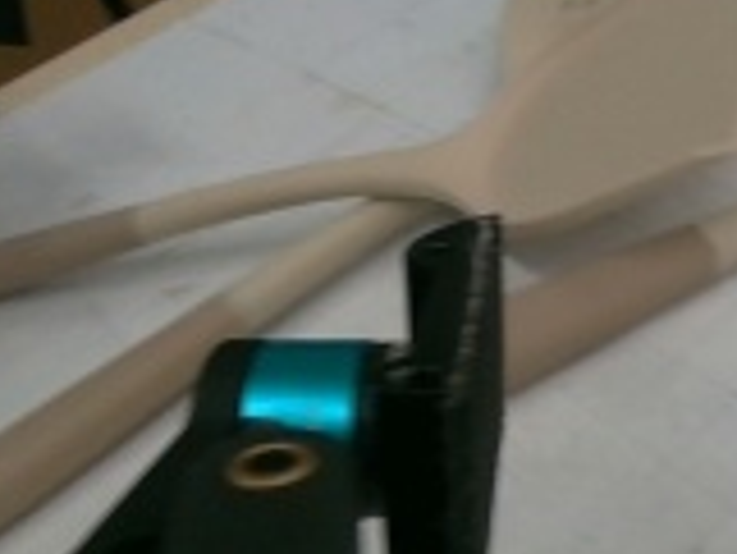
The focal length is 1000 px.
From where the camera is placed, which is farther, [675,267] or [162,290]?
[162,290]

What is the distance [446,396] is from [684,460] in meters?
0.147

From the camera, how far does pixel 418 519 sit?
0.077 metres

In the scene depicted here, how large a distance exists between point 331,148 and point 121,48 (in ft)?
0.832

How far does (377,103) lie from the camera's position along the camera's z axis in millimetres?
385

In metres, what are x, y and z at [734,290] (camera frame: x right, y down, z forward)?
(0.091, 0.004, 0.236)

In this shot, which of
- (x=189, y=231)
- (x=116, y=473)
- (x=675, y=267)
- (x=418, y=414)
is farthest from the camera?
(x=189, y=231)

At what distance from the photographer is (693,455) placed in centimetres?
20.5

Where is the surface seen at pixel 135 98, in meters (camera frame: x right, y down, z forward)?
(-0.103, -0.081, 0.474)

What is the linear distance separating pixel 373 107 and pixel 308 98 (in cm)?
3.8

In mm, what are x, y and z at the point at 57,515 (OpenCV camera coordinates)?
(-78, 61, 274)

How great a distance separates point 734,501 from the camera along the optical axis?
0.193m

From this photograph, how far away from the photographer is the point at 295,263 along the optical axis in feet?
0.964

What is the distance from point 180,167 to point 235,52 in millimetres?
94

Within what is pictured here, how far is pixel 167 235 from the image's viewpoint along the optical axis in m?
0.331

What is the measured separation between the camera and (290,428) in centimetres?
7.9

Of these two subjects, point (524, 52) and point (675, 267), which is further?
point (524, 52)

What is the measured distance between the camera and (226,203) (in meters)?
0.320

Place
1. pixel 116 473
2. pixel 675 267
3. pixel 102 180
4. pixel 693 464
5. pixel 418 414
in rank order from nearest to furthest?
pixel 418 414
pixel 693 464
pixel 675 267
pixel 116 473
pixel 102 180

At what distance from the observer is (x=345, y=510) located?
6.5 cm

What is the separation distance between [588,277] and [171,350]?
0.382 feet

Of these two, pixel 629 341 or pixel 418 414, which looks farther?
pixel 629 341

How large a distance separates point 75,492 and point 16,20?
0.628ft
